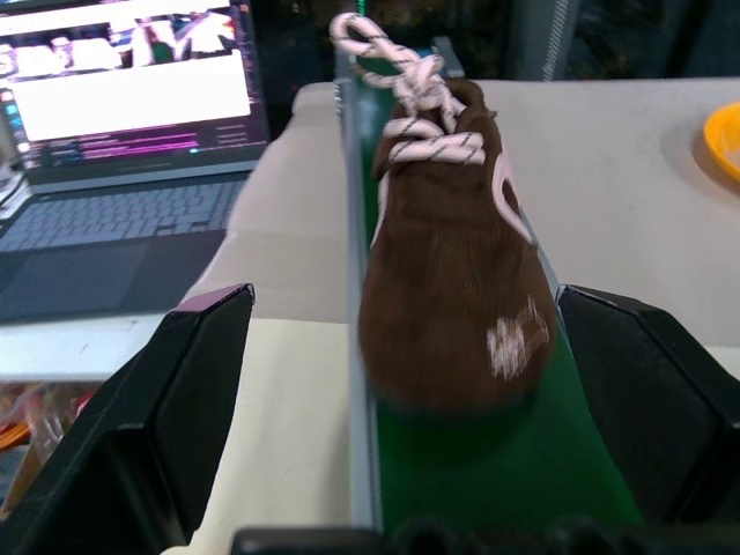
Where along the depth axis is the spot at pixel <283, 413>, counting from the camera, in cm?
About 22.6 cm from the camera.
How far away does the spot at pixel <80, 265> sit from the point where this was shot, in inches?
It's about 17.6 in away.
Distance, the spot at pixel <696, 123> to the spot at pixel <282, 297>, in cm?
Looks like 39.4 cm.
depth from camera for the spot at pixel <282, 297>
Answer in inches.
The spot at pixel <282, 297> sits about 11.2 in away.
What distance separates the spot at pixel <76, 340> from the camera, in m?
It's about 0.384 m away.
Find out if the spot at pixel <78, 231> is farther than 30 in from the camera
no
